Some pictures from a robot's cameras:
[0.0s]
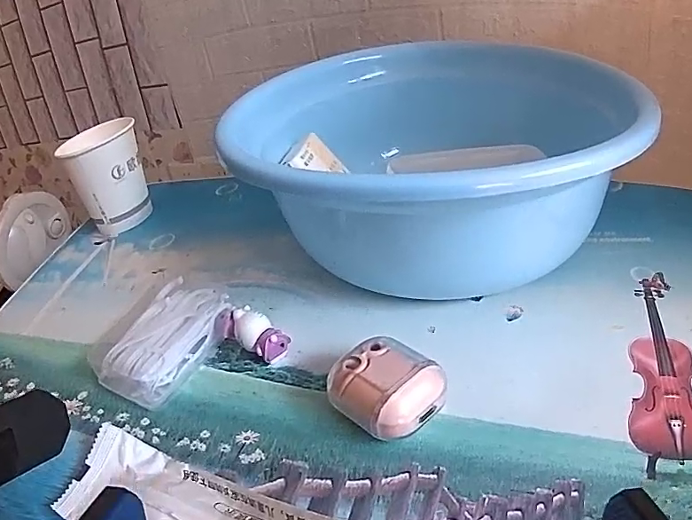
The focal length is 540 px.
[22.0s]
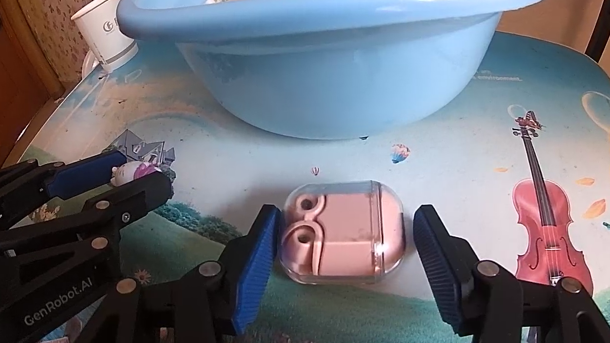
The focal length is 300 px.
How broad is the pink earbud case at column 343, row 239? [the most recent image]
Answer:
~4.7 centimeters
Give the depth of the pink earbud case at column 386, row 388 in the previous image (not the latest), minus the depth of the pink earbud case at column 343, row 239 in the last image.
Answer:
12.0 centimeters
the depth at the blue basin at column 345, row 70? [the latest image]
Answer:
~10.6 centimeters
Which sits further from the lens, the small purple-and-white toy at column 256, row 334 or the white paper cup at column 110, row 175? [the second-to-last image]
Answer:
the white paper cup
